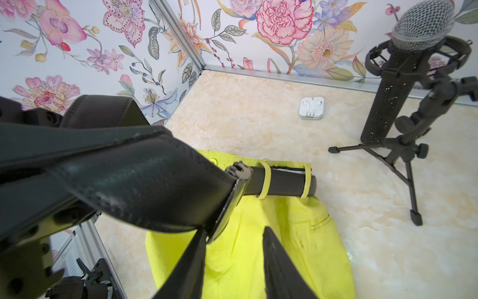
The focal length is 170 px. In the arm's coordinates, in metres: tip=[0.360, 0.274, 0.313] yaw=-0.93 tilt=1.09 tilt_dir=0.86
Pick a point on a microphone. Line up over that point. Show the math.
Microphone: at (425, 23)
Spot straight below the gripper: (294, 255)
Error right in the image ≈ 0.205 m
Error up in the image ≈ 0.200 m
Image right, in the arm's axes = (cos(yaw), sin(yaw)) = (cos(-0.93), sin(-0.93)) = (0.598, -0.802)
Image up, in the arm's axes = (-sin(yaw), cos(yaw)) = (0.802, 0.598)
Move = error right · image right + error up · image up = 0.205 · (0.598, -0.802) + 0.200 · (0.802, 0.598) = (0.283, -0.045) m
Goal = tip + move = (0.360, 0.274) + (0.283, -0.045) = (0.643, 0.229) m
Length of the move = √(0.283² + (-0.045)²) = 0.287 m
Lined up before moving (within 0.02 m)? 0.287 ≥ 0.02, so no
